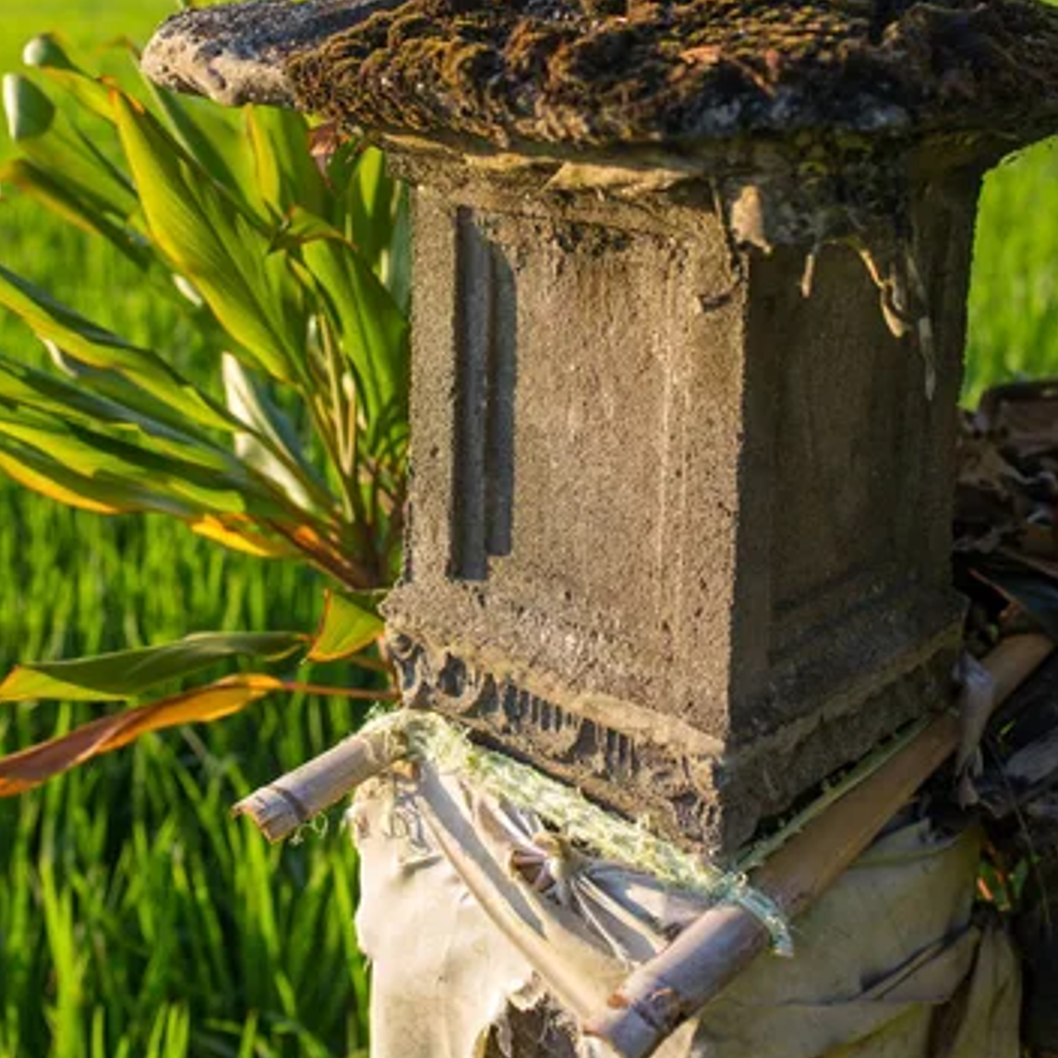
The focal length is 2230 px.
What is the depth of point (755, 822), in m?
1.172
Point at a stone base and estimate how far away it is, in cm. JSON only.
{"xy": [671, 749], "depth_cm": 116.8}
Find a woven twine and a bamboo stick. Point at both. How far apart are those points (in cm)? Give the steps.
Woven twine: pixel (566, 813), depth ≈ 121.7 cm
Bamboo stick: pixel (791, 876), depth ≈ 116.7 cm
Offset in the image plane ≈ 11.8 cm
Depth offset = 121.7 − 116.7 = 5.0 cm
Total distance = √(offset in the image plane² + depth offset²) = √(11.8² + 5.0²) = 12.8 cm
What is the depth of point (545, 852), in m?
1.205
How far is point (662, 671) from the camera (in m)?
1.188
